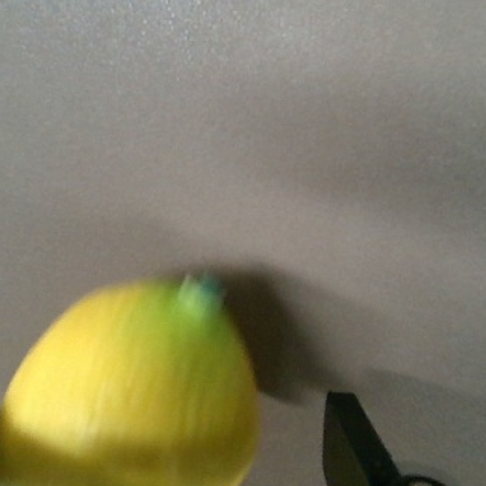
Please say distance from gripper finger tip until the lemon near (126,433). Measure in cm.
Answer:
My estimate: 5.1 centimeters.
